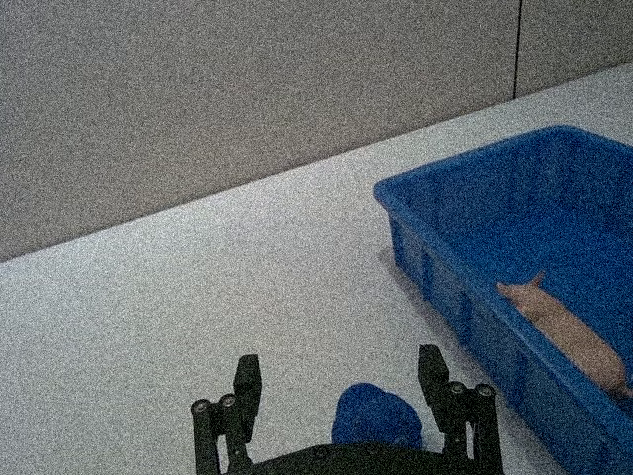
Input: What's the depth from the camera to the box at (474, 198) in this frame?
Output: About 12.6 inches
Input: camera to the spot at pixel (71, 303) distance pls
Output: About 14.3 inches
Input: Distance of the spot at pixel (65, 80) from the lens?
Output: About 15.9 inches
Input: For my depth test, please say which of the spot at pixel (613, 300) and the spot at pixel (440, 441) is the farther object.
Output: The spot at pixel (613, 300)
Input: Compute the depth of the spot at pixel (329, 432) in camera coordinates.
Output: About 8.7 inches
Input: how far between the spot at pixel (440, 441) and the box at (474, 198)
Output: About 7.5 inches
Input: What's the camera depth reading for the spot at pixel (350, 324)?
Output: About 11.2 inches
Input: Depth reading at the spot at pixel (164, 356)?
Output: About 11.4 inches
